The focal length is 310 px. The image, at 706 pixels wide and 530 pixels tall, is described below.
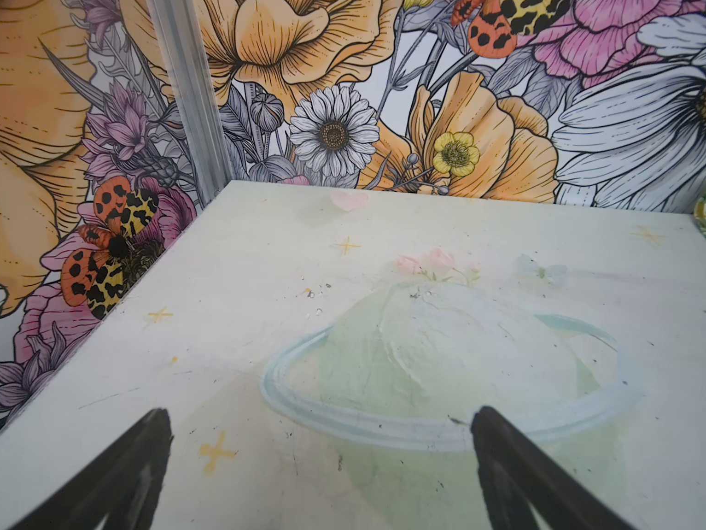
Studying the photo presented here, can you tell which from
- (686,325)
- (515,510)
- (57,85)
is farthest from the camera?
(686,325)

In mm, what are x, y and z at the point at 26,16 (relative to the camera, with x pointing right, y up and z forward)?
(-261, 186, 215)

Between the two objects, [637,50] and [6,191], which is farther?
[637,50]

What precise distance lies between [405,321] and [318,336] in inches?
2.98

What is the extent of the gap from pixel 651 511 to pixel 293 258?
0.296m

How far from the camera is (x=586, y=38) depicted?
0.339 metres

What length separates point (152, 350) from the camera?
0.245 meters

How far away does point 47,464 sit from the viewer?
18.4 cm

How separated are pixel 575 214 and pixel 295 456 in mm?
400

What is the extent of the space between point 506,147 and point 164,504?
18.62 inches

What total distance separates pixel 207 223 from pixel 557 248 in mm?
403

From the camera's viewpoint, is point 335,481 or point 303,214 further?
point 303,214

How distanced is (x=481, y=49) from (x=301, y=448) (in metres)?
0.409

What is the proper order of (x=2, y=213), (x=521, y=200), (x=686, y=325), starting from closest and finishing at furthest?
(x=2, y=213), (x=686, y=325), (x=521, y=200)

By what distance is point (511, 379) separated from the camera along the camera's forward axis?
0.791 feet

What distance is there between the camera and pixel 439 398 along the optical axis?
0.747ft

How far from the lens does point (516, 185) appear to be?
0.442m

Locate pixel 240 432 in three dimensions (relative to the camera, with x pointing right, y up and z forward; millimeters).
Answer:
(-76, -103, 204)

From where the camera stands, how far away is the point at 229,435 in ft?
0.663

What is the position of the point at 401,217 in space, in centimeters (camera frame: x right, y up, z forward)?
(5.8, 5.6, 39.1)

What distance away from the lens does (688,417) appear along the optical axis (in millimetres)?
228

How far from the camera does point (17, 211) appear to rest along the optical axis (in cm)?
22.8

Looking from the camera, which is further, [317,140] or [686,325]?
[317,140]
